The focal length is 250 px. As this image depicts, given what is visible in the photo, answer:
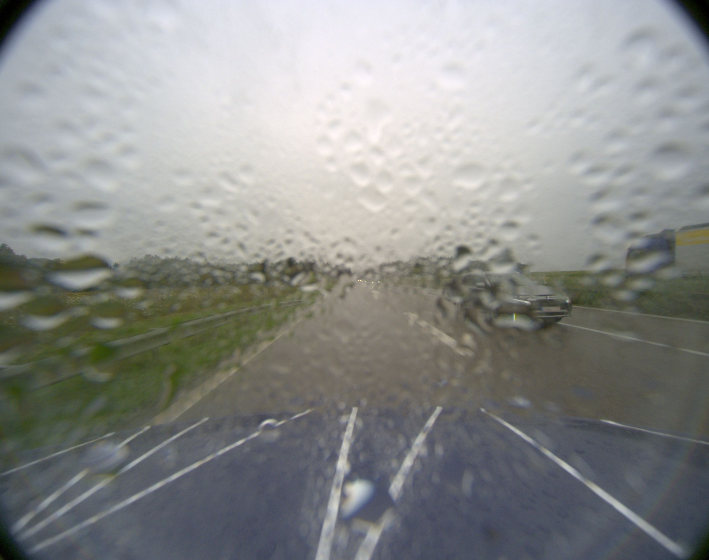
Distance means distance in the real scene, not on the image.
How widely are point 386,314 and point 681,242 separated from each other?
17933 mm

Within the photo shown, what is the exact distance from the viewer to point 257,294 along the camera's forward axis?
912 inches

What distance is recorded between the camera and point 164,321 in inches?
468

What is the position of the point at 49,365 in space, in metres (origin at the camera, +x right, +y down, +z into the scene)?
(-7.70, 2.08, 6.26)

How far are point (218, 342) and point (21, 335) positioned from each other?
6316 millimetres

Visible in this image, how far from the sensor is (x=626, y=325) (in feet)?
24.1

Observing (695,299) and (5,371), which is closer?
(5,371)

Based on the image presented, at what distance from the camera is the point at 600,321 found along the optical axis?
8.00m

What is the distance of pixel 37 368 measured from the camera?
6.09m

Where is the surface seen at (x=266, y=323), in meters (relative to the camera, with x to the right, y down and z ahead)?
(-3.39, 1.56, 9.50)

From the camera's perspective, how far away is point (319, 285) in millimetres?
63039

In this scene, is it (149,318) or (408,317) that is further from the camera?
(149,318)

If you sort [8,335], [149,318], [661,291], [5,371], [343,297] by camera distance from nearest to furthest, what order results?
[5,371] → [8,335] → [661,291] → [149,318] → [343,297]

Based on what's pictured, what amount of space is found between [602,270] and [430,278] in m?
26.3

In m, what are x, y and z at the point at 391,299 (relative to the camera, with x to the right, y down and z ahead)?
(2.67, 1.24, 18.57)

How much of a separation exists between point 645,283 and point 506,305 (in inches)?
248

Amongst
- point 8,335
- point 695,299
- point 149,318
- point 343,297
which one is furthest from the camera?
point 343,297

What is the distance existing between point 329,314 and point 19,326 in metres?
10.1

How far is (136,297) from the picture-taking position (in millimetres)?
13790

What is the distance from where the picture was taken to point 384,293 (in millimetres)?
25809

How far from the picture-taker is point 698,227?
13733mm

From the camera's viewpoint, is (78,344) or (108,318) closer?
(78,344)

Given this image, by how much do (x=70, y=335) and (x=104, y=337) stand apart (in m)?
1.05
